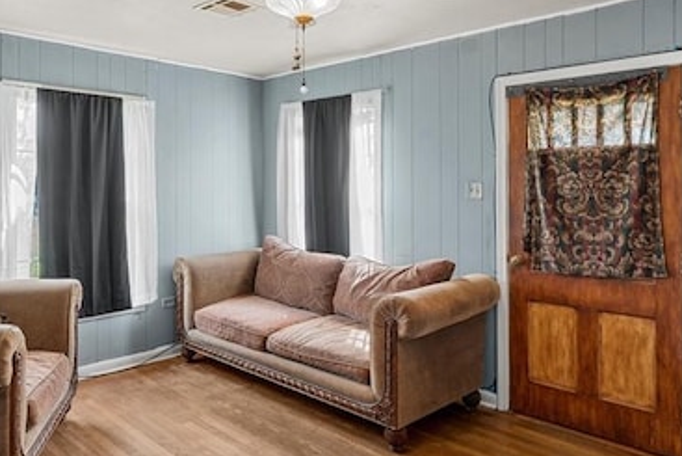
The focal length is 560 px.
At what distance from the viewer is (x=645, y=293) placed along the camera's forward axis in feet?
10.7

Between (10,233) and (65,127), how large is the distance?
84 cm

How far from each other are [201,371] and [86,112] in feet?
6.99

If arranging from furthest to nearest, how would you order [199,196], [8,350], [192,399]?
1. [199,196]
2. [192,399]
3. [8,350]

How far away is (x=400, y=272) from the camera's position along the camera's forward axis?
3857mm

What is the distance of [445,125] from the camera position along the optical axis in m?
3.98

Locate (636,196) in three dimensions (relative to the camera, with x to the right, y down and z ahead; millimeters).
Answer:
(1581, -181, 3197)

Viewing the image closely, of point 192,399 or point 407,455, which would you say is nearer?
point 407,455

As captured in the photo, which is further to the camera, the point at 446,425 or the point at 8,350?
the point at 446,425

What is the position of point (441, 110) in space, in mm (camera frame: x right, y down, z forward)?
(694, -831, 3995)

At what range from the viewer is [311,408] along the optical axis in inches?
147

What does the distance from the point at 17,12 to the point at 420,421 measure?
11.4 ft

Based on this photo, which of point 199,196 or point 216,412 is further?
point 199,196

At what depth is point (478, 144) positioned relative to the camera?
12.5 feet

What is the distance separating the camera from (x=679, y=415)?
3.18 meters

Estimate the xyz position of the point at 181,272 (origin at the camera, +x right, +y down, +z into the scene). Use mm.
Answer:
(-1274, 348, 4406)

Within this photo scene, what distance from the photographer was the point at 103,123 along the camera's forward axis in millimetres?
4066

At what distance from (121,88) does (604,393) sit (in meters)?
3.85

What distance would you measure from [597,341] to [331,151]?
7.73 ft

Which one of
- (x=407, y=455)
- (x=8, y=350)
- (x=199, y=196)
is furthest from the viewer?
(x=199, y=196)

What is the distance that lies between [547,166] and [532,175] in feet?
0.35

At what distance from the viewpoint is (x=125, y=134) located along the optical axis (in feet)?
13.9

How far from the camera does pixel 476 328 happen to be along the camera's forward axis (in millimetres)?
3705
